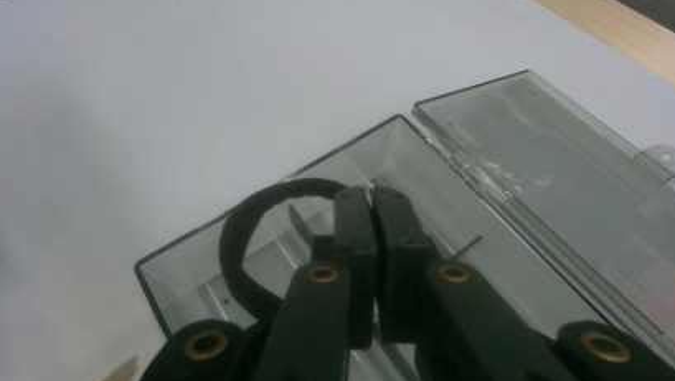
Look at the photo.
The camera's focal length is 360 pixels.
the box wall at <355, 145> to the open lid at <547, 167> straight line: 12 cm.
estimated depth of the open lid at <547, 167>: 20 cm.
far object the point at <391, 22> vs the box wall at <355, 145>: The point at <391, 22>.
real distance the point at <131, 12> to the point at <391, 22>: 19 cm.
